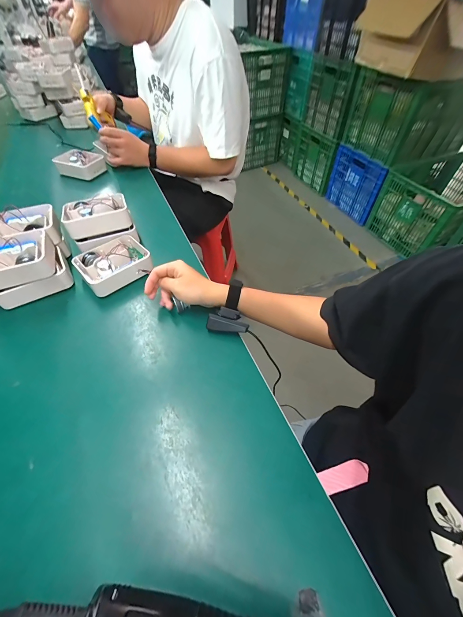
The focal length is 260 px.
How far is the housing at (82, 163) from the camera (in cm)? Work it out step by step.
Endpoints: (52, 159), (107, 169)
Real span: about 17.5 cm
Span in pixels = sqrt((107 - 52)^2 + (169 - 159)^2) = 56 px
Distance = focal length * real span / span in pixels = 260 * 17.5 / 56 = 81.2 cm
